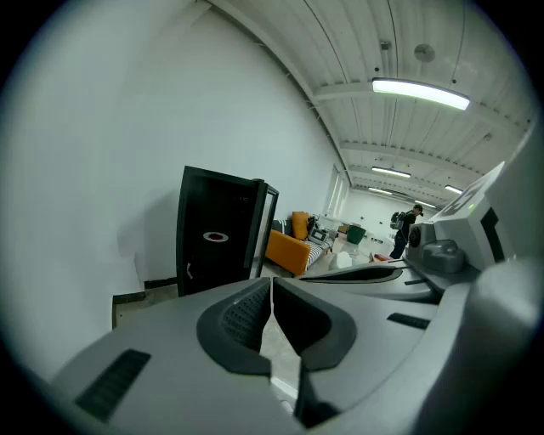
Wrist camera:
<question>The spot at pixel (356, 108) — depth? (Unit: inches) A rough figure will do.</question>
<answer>The camera is separated from the spot at pixel (356, 108) by 70in.</answer>
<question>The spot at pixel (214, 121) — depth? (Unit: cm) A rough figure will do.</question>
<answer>The depth of the spot at pixel (214, 121) is 89cm.</answer>
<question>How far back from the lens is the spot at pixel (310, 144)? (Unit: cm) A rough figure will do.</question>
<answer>From where the picture was taken, the spot at pixel (310, 144) is about 220cm away.</answer>
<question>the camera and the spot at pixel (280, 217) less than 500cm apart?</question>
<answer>Yep</answer>
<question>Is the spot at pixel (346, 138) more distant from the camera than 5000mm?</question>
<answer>Nope</answer>
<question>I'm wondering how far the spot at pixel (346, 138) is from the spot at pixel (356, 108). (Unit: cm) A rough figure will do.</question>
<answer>Taking depth into account, the spot at pixel (356, 108) and the spot at pixel (346, 138) are 121cm apart.</answer>
